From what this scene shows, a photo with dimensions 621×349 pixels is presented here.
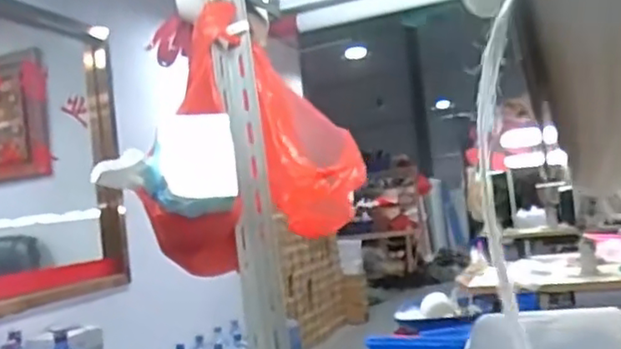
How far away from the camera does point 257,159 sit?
69.9cm

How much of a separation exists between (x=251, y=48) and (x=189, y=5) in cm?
8.4

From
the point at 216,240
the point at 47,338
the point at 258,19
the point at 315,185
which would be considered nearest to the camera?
the point at 315,185

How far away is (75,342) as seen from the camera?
2663 millimetres

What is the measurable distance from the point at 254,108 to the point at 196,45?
0.299 feet

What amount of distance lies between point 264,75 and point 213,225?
0.173 meters

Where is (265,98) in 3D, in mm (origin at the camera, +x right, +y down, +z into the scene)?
(-47, -80, 685)

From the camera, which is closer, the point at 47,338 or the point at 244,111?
the point at 244,111

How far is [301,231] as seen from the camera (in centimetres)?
70.2

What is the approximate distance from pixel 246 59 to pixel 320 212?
18.5 centimetres

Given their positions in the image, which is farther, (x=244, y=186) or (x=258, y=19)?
(x=258, y=19)

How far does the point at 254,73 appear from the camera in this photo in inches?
27.62

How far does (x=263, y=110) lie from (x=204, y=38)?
0.098 meters

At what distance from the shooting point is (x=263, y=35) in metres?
0.835

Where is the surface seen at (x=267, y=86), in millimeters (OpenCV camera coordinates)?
(-46, -93, 687)

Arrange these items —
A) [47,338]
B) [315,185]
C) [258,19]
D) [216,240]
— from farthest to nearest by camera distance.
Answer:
1. [47,338]
2. [258,19]
3. [216,240]
4. [315,185]

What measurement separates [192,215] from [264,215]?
117 mm

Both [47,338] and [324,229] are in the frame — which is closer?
[324,229]

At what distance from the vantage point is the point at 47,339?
2646 millimetres

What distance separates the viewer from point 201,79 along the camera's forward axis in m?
0.702

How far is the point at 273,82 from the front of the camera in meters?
0.697

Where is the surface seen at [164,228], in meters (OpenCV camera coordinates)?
(-0.150, 0.055, 0.654)

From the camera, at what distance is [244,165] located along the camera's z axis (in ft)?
2.272
